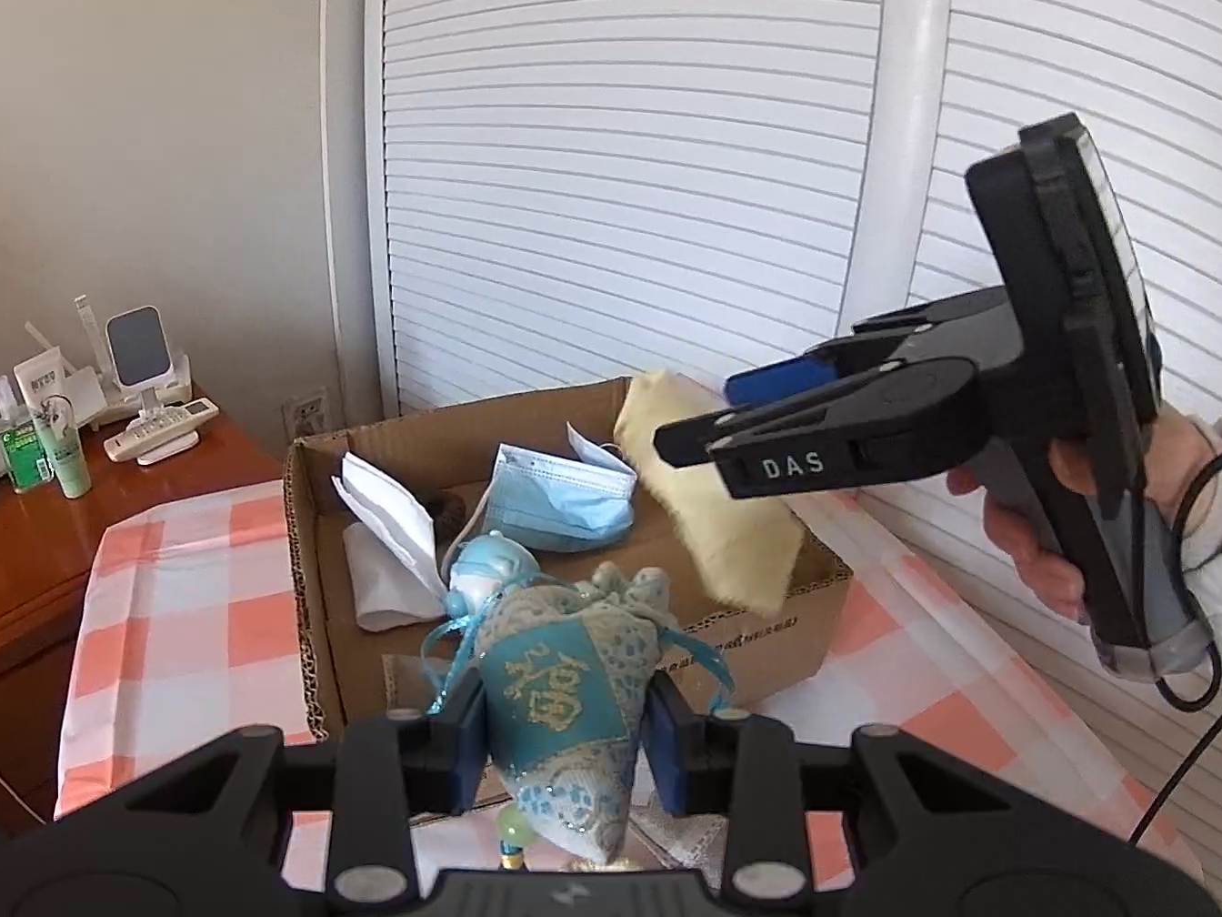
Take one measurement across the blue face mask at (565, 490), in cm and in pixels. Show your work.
Physical size ≈ 8.4 cm
Opposite edges: (492, 481), (630, 498)
Apparent size = √((630 − 492)² + (498 − 481)²) = 139 px
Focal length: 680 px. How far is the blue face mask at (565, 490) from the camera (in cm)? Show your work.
Depth = focal length × physical size ÷ apparent size = 680 × 8.4 ÷ 139 = 41.1 cm
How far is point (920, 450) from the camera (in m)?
0.149
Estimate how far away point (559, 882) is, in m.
0.061
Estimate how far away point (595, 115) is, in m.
0.608
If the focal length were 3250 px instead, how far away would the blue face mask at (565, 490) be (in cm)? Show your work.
Depth = focal length × physical size ÷ apparent size = 3250 × 8.4 ÷ 139 = 196.4 cm
